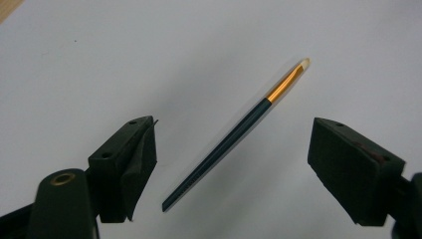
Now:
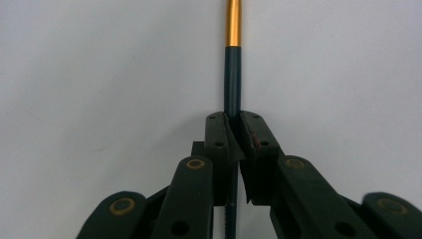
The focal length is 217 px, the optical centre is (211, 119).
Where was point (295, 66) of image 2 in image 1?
[299, 117]
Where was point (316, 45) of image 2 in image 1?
[314, 105]
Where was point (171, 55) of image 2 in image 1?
[217, 106]
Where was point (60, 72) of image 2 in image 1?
[146, 112]
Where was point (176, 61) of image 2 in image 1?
[220, 109]
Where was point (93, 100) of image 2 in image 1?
[163, 130]
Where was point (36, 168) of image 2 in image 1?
hidden
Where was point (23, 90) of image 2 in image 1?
[122, 121]
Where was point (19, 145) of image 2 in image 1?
hidden
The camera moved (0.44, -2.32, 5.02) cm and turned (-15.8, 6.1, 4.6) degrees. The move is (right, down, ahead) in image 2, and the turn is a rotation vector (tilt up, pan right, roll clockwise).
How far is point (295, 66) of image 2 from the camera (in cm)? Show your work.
In image 1: (299, 117)
Lens distortion: small
Corrected for the turn = (299, 117) rotated by (15.8, -6.1, -4.6) degrees = (273, 50)
Parallax in x = 273 - 295 = -22 px
Pixels from centre = 273 - 211 = 62 px
Depth = (focal length * move right - pixels from centre * move ahead) / parallax = (217 * 0.44 - 62 * 5.02) / (-22) = (95.48 - 311.24) / (-22) = -215.76 / (-22) = 9.8 cm
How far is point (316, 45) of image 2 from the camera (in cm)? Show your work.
In image 1: (314, 105)
Lens distortion: small
Corrected for the turn = (314, 105) rotated by (15.8, -6.1, -4.6) degrees = (288, 37)
Parallax in x = 288 - 316 = -28 px
Pixels from centre = 288 - 211 = 77 px
Depth = (focal length * move right - pixels from centre * move ahead) / parallax = (217 * 0.44 - 77 * 5.02) / (-28) = (95.48 - 386.54) / (-28) = -291.06 / (-28) = 10.4 cm
